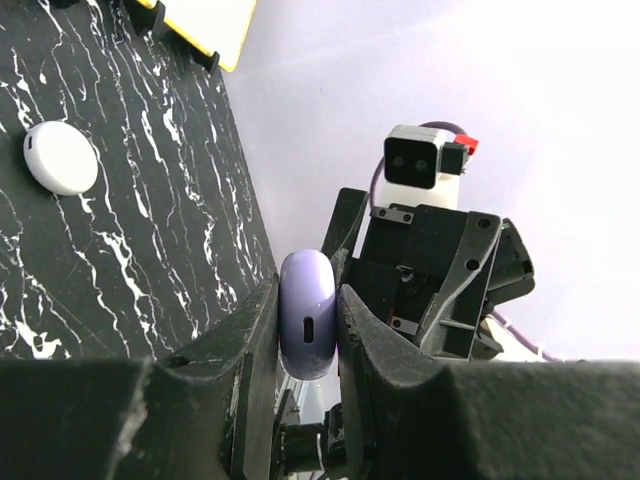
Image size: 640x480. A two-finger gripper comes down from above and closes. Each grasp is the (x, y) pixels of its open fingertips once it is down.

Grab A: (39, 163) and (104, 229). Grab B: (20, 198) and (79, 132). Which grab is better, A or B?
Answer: B

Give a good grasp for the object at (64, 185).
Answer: [[26, 108], [77, 210]]

